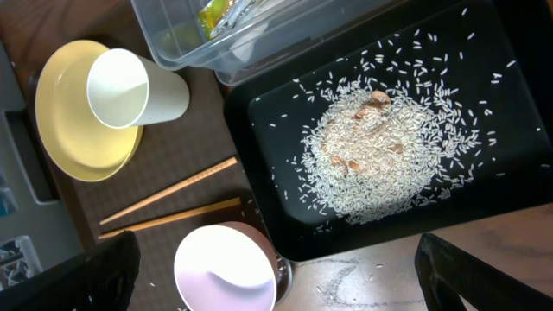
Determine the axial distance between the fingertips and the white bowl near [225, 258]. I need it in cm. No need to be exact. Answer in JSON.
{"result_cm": 18}
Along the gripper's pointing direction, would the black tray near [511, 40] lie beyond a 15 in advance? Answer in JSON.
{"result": false}
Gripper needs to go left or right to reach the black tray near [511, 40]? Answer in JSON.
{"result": "right"}
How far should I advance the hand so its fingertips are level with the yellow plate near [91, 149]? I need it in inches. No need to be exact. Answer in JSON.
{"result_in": 11}
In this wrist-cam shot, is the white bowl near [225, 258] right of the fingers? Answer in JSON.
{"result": false}
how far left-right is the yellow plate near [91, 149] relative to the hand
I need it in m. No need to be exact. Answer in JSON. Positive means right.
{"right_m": -0.26}
